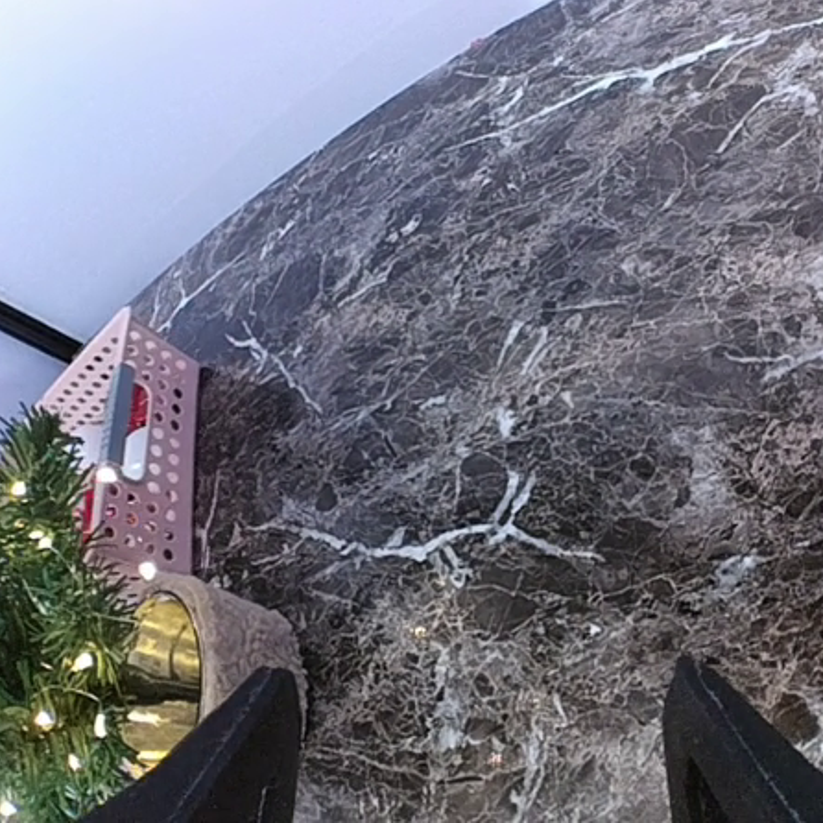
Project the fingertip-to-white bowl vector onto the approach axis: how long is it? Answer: Not in view.
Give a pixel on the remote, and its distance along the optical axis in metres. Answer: Not in frame.
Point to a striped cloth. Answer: Can't see any striped cloth.
